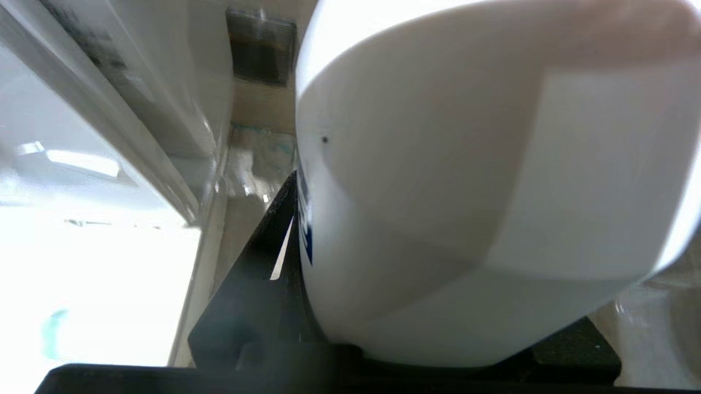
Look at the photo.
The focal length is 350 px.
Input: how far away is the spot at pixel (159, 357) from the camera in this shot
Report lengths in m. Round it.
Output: Around 0.40 meters
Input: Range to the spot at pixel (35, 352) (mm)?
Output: Around 385 millimeters
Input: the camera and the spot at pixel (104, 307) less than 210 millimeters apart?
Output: No
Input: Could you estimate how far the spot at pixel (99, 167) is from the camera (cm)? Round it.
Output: Around 28 centimeters
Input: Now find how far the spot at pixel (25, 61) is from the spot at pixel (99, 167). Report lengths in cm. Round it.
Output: Around 12 centimeters
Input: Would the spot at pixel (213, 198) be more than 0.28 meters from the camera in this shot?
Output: Yes
